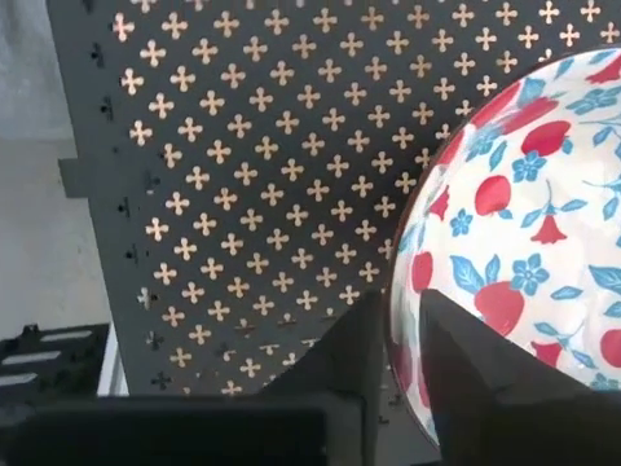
**Question:** With depth held fixed, what translation aligns the gripper with the floral mini bowl at pixel (593, 221)? Tell me briefly.
**Answer:** That's 0.066 metres to the right and 0.011 metres up.

**Question:** Estimate how much forward motion is left before the fingertips come level with the floral mini bowl at pixel (593, 221). Tell me briefly.
**Answer:** 0.037 metres along the approach axis.

